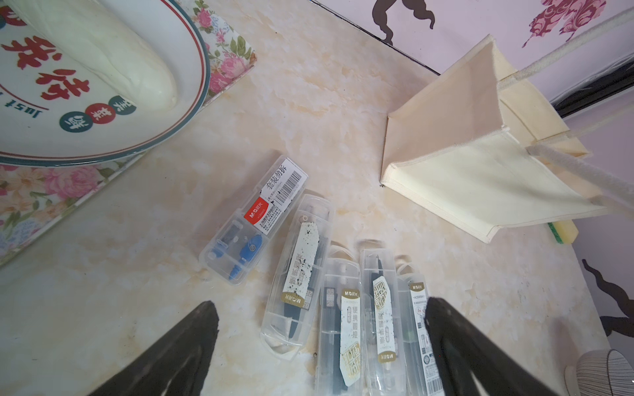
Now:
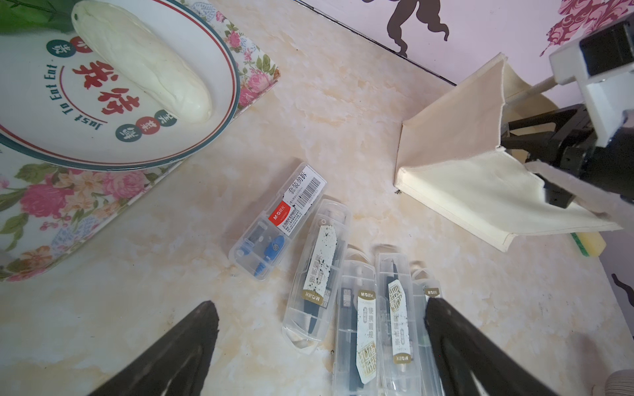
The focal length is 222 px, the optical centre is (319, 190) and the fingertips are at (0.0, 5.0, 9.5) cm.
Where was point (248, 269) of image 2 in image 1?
[222, 272]
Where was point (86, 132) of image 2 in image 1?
[21, 121]
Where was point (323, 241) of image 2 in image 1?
[304, 239]
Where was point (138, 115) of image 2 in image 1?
[88, 102]
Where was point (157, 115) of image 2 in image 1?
[112, 102]
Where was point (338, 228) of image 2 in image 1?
[321, 225]
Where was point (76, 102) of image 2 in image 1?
[7, 85]
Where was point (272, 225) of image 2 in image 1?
[248, 224]
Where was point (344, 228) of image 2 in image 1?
[327, 225]
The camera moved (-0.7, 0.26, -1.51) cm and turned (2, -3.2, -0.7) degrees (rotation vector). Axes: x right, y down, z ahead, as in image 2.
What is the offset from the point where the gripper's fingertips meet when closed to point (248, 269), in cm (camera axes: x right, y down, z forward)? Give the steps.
Same point in image 1: (222, 272)
Lens distortion: small
With the camera's turn undone = (222, 272) rotated by (-2, 3.2, 0.7) degrees = (234, 278)
Disparity in x = 234 - 248 = -14 px
Pixels from centre = 234 - 319 = -85 px
Depth = (focal length * move right - pixels from centre * move ahead) / disparity = (222 * (-0.7) - (-85) * (-1.51)) / (-14) = (-155.4 - 128.35) / (-14) = -283.75 / (-14) = 20.3 cm
Right of the camera: about -6.4 cm
Down from the camera: about 6.7 cm
Offset = (right, down, depth) - fingertips = (-6.4, 6.7, 20.3) - (0.0, 5.0, 9.5) = (-6.4, 1.7, 10.8) cm
Between the fingers? no
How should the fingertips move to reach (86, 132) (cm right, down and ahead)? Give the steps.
Same point in image 1: (21, 121)
Lens distortion: small
With the camera's turn undone = (21, 121) rotated by (-2, 3.2, 0.7) degrees = (57, 131)
Disparity in x = 57 - 86 = -29 px
Pixels from centre = 57 - 319 = -262 px
Depth = (focal length * move right - pixels from centre * move ahead) / disparity = (222 * (-0.7) - (-262) * (-1.51)) / (-29) = (-155.4 - 395.62) / (-29) = -551.02 / (-29) = 19.0 cm
Right of the camera: about -20.0 cm
Down from the camera: about -4.6 cm
Offset = (right, down, depth) - fingertips = (-20.0, -4.6, 19.0) - (0.0, 5.0, 9.5) = (-20.0, -9.6, 9.5) cm
Between the fingers? no
